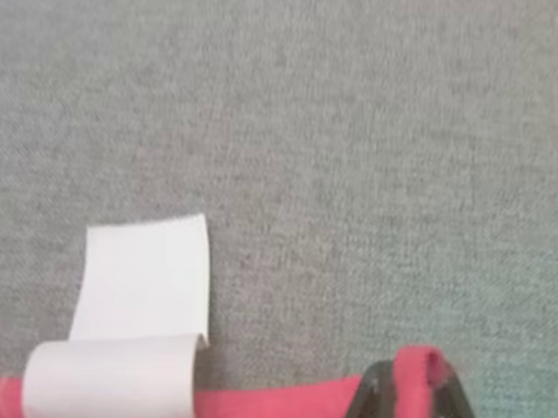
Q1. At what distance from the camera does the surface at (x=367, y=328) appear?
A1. 123 mm

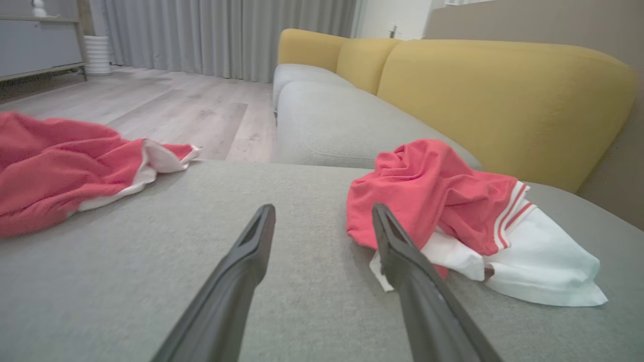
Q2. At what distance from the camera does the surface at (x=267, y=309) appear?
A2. 176 mm

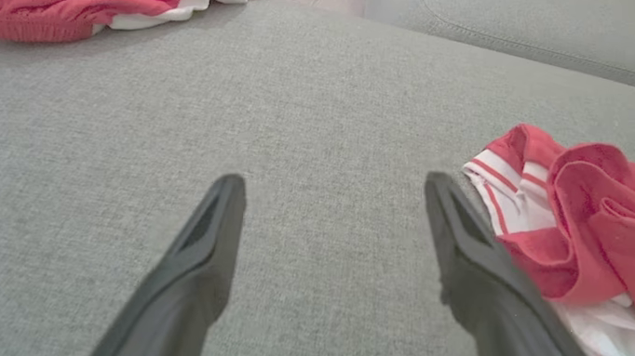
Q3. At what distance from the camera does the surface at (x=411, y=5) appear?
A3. 637 mm

